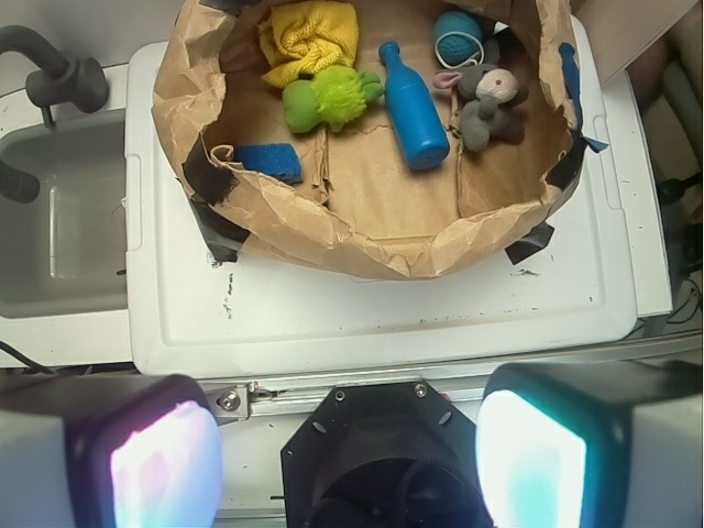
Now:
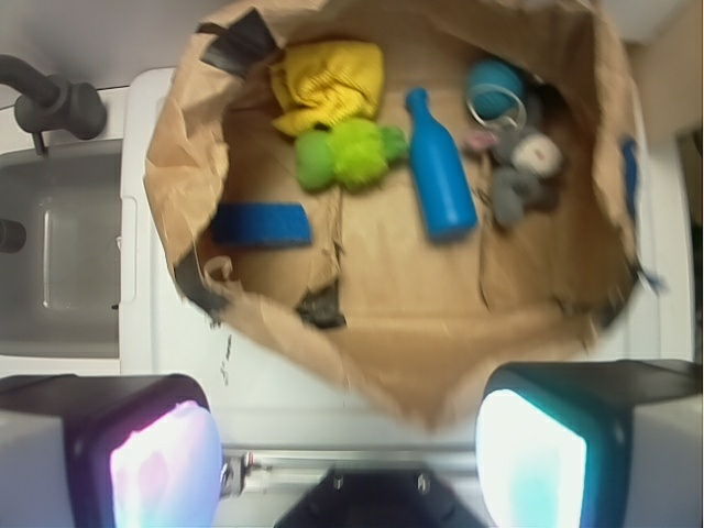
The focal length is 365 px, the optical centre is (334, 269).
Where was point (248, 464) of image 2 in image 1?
[253, 391]
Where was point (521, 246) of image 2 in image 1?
[492, 173]
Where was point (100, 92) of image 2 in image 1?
[104, 70]
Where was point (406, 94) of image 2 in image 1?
[379, 47]
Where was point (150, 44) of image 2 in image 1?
[149, 18]
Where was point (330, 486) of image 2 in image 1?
[333, 401]
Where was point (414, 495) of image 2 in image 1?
[412, 406]
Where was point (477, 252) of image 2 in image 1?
[453, 179]
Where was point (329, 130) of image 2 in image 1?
[312, 77]
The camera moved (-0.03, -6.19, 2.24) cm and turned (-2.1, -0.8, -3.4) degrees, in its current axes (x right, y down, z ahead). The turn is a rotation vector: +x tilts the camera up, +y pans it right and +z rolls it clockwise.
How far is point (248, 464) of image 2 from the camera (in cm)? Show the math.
Same point in image 1: (253, 391)
Lens distortion: small
Corrected for the turn = (253, 391) rotated by (2.1, 0.8, 3.4) degrees = (253, 371)
Shift in y = 371 - 464 = -93 px
Pixels from centre = 371 - 269 = 102 px
Depth = (focal length * move down - pixels from centre * move ahead) / shift = (365 * (-6.19) - 102 * 2.24) / (-93) = (-2259.35 - 228.48) / (-93) = -2487.83 / (-93) = 26.8 cm
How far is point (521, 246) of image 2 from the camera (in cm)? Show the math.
Same point in image 1: (492, 173)
Lens distortion: small
Corrected for the turn = (492, 173) rotated by (2.1, 0.8, 3.4) degrees = (506, 168)
Shift in y = 168 - 246 = -78 px
Pixels from centre = 168 - 269 = -101 px
Depth = (focal length * move down - pixels from centre * move ahead) / shift = (365 * (-6.19) - (-101) * 2.24) / (-78) = (-2259.35 - (-226.24)) / (-78) = -2033.11 / (-78) = 26.1 cm
